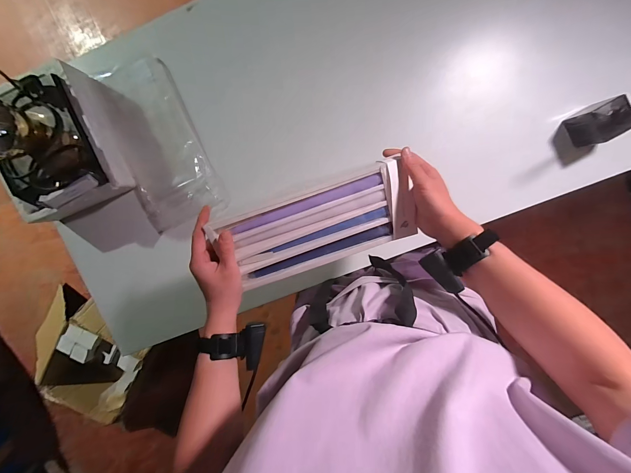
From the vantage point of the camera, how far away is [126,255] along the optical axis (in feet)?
2.508

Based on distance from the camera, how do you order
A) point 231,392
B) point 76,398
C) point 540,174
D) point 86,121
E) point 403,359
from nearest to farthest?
point 403,359 < point 231,392 < point 86,121 < point 540,174 < point 76,398

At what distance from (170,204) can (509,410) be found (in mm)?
717

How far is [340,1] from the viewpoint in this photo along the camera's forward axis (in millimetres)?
748

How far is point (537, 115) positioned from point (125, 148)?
931 mm

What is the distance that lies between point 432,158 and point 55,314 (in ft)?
6.490

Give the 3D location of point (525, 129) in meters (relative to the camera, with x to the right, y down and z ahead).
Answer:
(0.472, -0.242, 0.648)

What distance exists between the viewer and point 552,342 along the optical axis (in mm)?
338

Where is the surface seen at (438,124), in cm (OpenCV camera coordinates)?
(32.1, -29.2, 75.1)

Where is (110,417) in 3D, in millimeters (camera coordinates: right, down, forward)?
(-974, 858, 1364)

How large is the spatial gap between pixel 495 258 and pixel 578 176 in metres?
0.466

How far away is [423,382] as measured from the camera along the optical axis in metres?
0.304

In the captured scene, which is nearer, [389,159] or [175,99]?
[389,159]

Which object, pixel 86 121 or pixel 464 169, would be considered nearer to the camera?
pixel 86 121

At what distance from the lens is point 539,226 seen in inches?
66.81

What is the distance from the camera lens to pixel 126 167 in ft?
2.170

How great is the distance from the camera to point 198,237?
0.439 m

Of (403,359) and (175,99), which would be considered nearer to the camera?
(403,359)

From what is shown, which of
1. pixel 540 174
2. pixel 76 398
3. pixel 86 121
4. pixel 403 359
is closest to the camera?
pixel 403 359

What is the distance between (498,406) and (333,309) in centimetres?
25.2

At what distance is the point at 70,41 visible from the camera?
4.632ft

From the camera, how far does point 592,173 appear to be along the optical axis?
0.638 meters

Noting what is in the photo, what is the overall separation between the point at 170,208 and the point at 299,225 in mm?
390
